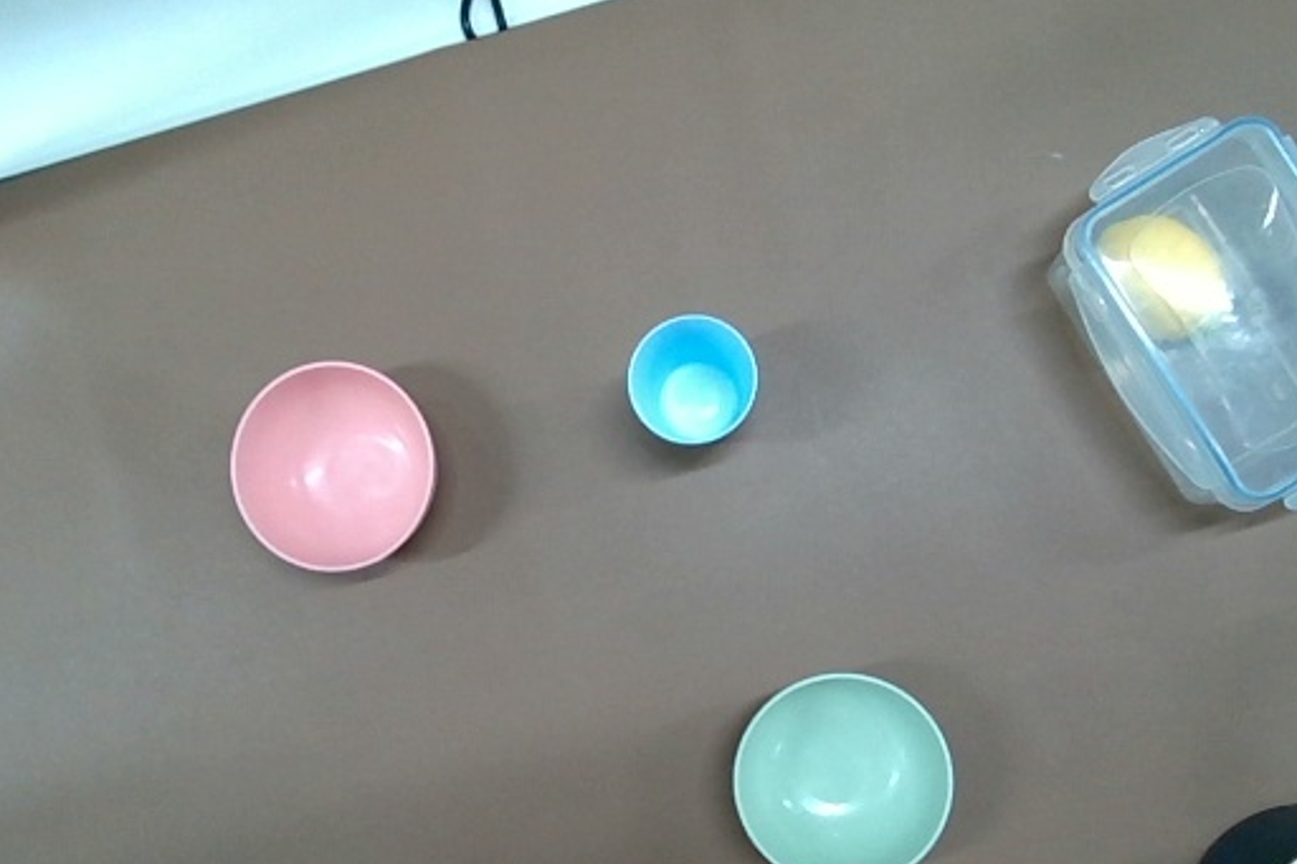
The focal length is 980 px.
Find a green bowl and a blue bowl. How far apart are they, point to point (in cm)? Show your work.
Green bowl: pixel (842, 774), depth ~ 64.9 cm
Blue bowl: pixel (695, 376), depth ~ 64.9 cm
Gap in the image plane ~ 28.1 cm
Depth gap = 64.9 - 64.9 = 0.0 cm
Total distance = sqrt(gap in the image plane**2 + depth gap**2) = sqrt(28.1**2 + 0.0**2) = 28.1 cm
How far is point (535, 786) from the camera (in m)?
0.67
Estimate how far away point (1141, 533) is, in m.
0.64
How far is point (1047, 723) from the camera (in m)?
0.65
